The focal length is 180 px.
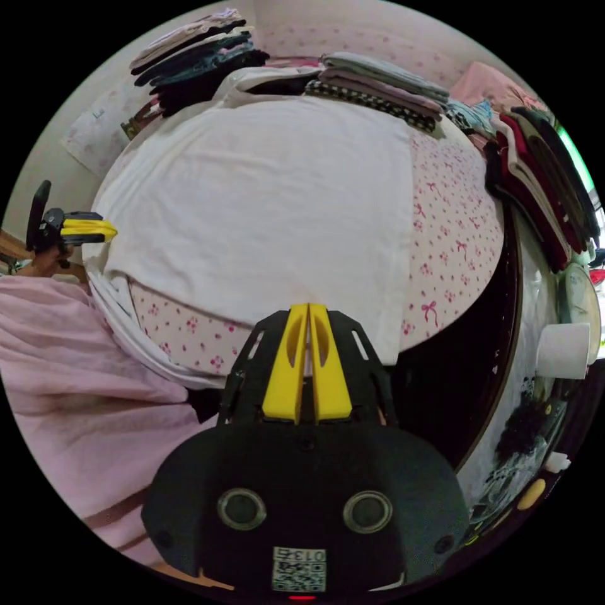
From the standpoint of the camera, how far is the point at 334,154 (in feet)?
0.85

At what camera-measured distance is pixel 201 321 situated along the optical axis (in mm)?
227

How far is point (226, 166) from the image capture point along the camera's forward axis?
0.26 meters

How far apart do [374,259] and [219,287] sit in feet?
0.72

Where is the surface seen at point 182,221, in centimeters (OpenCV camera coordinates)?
(-21.0, -15.1, 24.7)

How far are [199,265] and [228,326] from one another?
4.11 inches

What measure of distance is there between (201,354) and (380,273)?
0.27 metres

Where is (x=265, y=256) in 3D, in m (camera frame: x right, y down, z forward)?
(-0.050, -0.071, 0.234)

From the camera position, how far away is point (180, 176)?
26.5cm

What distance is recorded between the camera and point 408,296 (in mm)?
224

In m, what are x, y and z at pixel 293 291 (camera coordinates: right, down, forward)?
(-0.011, -0.021, 0.226)

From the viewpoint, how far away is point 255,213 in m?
0.24

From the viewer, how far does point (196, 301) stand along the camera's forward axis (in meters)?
0.23

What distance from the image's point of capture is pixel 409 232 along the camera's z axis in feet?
0.78

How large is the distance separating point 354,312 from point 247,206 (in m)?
0.23

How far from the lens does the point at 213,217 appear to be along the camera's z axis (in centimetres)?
24.5

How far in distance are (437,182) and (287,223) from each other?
0.34m

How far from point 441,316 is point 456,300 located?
46 millimetres
